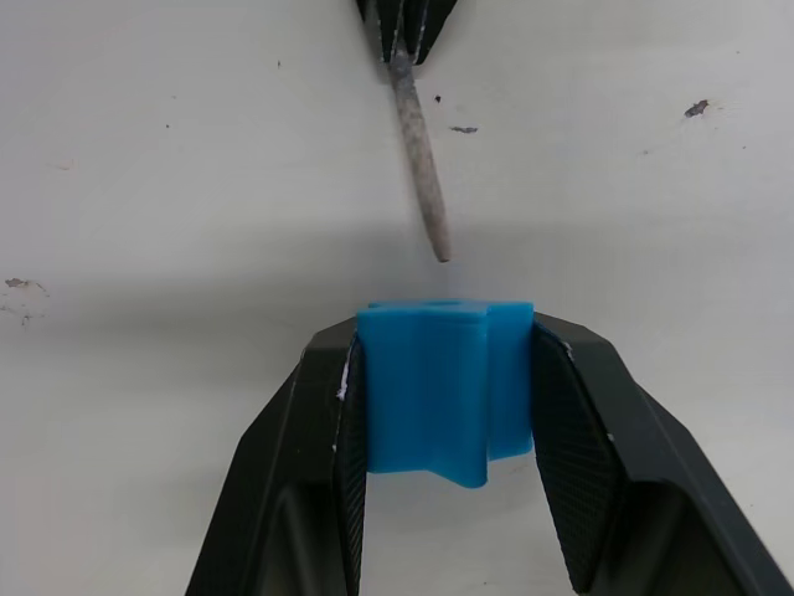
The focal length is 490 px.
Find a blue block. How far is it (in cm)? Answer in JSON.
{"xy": [448, 363], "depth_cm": 7.9}
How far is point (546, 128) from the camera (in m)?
0.116
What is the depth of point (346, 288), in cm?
10.7
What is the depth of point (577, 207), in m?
0.116
